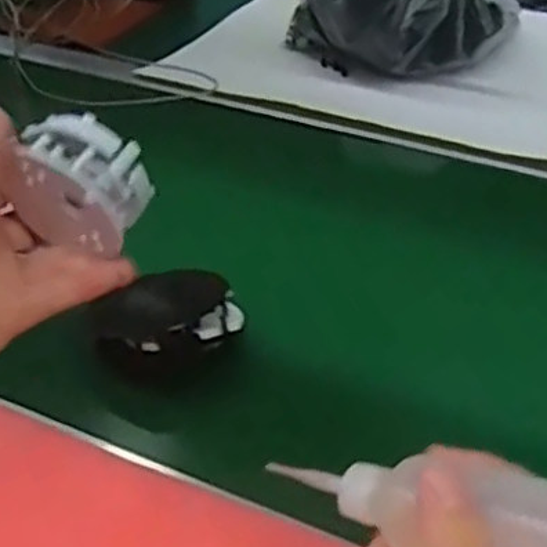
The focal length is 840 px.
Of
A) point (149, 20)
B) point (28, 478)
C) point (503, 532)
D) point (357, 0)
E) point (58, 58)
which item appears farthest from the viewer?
point (149, 20)

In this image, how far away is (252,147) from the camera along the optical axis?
2.418ft

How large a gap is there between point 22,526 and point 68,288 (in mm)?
146

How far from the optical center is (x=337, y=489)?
307mm

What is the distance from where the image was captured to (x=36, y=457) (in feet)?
1.563

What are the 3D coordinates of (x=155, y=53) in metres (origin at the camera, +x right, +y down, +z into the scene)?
(-0.133, -0.248, 0.949)

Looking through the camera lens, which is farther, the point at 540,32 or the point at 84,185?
the point at 540,32

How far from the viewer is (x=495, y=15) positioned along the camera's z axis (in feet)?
2.796

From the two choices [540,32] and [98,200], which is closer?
[98,200]

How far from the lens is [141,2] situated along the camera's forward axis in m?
1.025

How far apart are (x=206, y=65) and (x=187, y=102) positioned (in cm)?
26.0

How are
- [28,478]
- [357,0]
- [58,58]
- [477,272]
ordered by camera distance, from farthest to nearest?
[58,58] > [357,0] > [477,272] > [28,478]

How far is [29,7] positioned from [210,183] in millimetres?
463

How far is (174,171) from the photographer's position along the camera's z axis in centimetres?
67.3

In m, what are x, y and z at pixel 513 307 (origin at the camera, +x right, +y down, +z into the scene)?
(0.213, 0.030, 0.741)

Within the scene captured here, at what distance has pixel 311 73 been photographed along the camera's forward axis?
91.1cm

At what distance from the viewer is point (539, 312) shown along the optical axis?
738 mm

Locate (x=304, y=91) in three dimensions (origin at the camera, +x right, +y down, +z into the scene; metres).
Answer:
(0.033, -0.194, 0.892)

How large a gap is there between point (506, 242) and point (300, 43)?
0.360 m

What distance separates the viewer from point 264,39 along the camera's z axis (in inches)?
42.45

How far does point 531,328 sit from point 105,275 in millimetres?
475

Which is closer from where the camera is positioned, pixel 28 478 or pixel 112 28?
pixel 28 478

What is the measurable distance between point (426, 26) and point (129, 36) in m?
0.392
